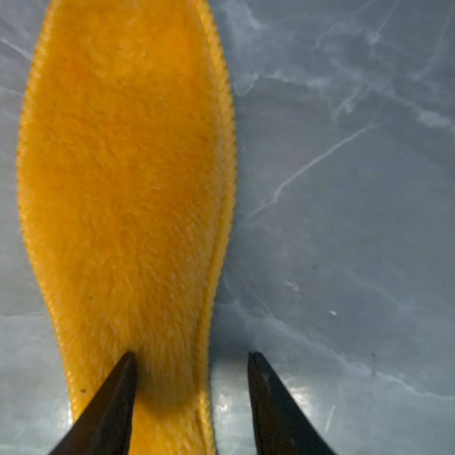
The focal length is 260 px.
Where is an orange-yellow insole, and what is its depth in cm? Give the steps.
Position in the image: (127, 144)
Endpoints: (22, 227), (229, 227)
Apparent size = 229 − 22 = 207 px
Real size ≈ 7.9 cm
Depth = focal length × real size ÷ apparent size = 260 × 7.9 ÷ 207 = 9.9 cm
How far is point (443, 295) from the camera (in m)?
0.096
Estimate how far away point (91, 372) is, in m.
0.098
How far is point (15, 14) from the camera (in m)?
0.098
